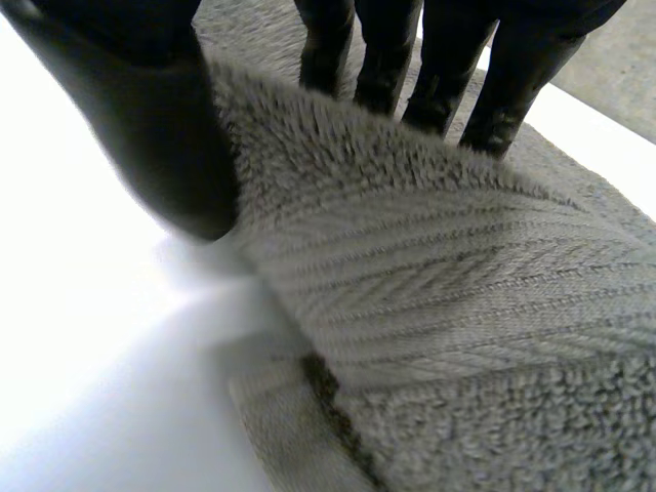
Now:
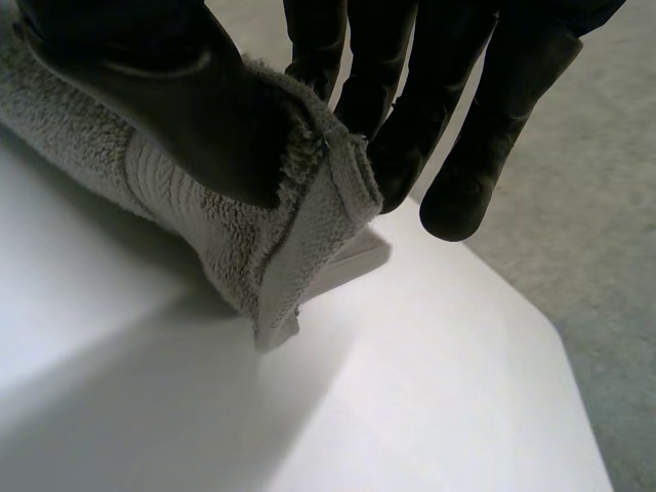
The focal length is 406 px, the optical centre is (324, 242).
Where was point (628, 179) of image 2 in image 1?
out of view
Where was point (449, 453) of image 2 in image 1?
out of view
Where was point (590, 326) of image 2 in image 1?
out of view
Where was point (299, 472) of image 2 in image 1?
out of view
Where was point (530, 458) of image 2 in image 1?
out of view
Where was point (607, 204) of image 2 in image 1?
out of view
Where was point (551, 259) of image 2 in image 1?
out of view
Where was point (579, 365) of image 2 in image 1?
out of view
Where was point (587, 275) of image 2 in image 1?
out of view
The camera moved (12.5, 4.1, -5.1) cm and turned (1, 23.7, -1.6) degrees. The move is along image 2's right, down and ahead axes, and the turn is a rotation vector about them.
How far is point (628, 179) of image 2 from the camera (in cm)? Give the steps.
In image 1: out of view, so can't triangulate
Depth by eye ≈ 61.0 cm
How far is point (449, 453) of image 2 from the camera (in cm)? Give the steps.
In image 1: out of view, so can't triangulate
Depth by eye ≈ 25.9 cm
